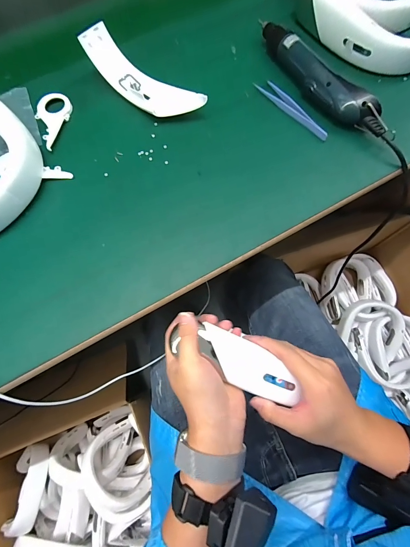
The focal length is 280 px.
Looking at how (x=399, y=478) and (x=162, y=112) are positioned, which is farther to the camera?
(x=162, y=112)

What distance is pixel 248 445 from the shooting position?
1.248 ft

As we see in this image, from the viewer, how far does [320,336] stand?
480 millimetres

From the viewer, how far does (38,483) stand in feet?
2.205

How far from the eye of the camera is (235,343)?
1.052 feet

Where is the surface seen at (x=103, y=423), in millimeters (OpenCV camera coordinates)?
(-311, 460, 862)

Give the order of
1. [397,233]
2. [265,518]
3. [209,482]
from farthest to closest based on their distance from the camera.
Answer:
[397,233] → [209,482] → [265,518]

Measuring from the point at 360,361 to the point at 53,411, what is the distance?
2.966ft

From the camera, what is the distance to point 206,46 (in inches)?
16.77

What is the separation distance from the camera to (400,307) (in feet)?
3.461

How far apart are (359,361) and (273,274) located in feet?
1.879

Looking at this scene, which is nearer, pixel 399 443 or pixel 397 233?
pixel 399 443

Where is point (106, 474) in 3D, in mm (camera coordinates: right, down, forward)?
(-242, 496, 692)

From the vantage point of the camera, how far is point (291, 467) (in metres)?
0.346

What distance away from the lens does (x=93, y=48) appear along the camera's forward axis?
37.7 cm

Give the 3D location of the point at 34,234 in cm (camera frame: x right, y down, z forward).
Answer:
(-21.0, -4.8, 34.6)

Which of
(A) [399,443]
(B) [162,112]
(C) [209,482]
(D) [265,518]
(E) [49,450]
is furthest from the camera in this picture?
(E) [49,450]

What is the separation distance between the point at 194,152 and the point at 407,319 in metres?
1.026

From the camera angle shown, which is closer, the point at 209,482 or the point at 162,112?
the point at 209,482

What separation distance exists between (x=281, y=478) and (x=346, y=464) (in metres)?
0.085

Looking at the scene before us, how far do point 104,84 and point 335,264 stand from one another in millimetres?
936

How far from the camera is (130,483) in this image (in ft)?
2.468

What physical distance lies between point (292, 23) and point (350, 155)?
0.241 metres
